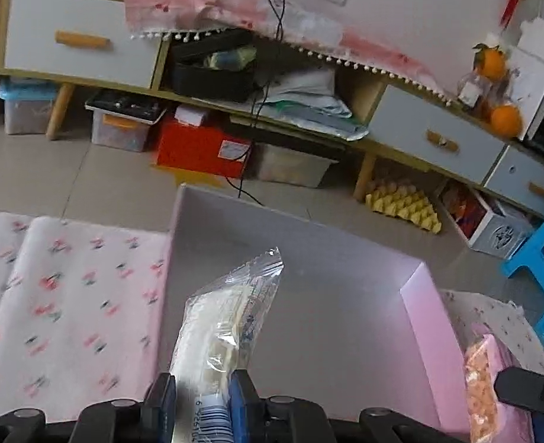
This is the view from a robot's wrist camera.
Prompt: Depth of the surface at (238, 86) from the viewer?
Response: 101.0 cm

Prompt: Which sits in front relative to the camera, the surface at (347, 212) or the surface at (293, 265)?
Response: the surface at (293, 265)

Prompt: Please give distance of the surface at (293, 265) from the surface at (418, 397).
Response: 16.3 cm

Prompt: what is distance of the surface at (418, 397) to the camera
Response: 33.7 cm

Prompt: So which is further, the surface at (472, 302) or the surface at (153, 114)?
Response: the surface at (153, 114)

Prompt: what depth is the surface at (519, 390) at
Response: 16.9 cm

